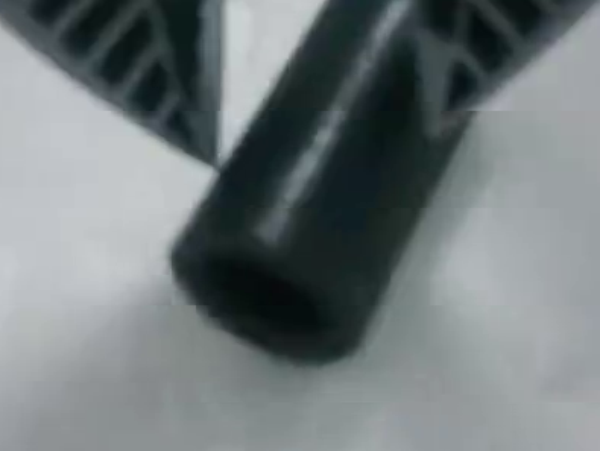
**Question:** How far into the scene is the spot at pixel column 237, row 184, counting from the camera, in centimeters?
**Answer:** 11.8 cm

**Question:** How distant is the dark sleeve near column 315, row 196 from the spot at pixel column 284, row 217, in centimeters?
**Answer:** 0.6 cm

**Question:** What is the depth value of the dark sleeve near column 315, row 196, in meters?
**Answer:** 0.118 m

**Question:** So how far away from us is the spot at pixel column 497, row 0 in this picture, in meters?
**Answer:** 0.081 m

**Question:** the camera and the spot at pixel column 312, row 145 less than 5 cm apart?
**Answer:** no

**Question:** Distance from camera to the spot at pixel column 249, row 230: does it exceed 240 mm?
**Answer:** no

